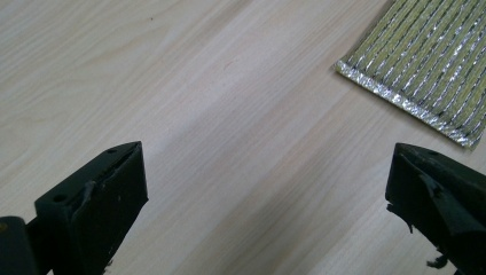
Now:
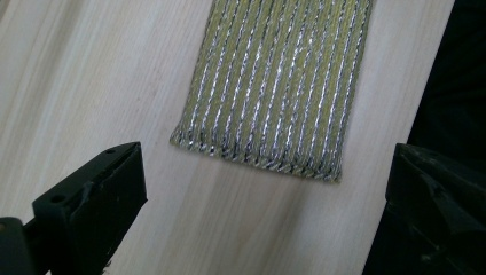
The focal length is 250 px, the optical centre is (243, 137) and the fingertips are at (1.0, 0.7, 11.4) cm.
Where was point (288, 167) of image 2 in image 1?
[429, 118]
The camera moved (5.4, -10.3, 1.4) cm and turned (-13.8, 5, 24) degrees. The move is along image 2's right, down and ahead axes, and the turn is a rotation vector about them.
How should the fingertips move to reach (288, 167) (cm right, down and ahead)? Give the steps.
In image 1: (429, 118)
Lens distortion: small
Corrected for the turn = (429, 118) rotated by (13.8, -5, -24) degrees = (375, -14)
Disparity in y = -14 − 167 = -181 px
Pixels from centre = -14 − 137 = -151 px
Depth = (focal length × move down − pixels from centre × move ahead) ÷ disparity = (250 × (-10.3) − (-151) × 1.4) ÷ (-181) = (-2575 − (-211.4)) ÷ (-181) = -2363.6 ÷ (-181) = 13.1 cm
Right of the camera = (x − centre x) × depth ÷ focal length = (288 − 243) × 13.1 ÷ 250 = 2.4 cm
Down from the camera = (y − centre y) × depth ÷ focal length = (167 − 137) × 13.1 ÷ 250 = 1.6 cm
From the fingertips = (right, down, depth) − fingertips = (2.4, 1.6, 13.1) − (1.0, 0.7, 11.4) = (1.4, 0.9, 1.7) cm
Between the fingers? maybe
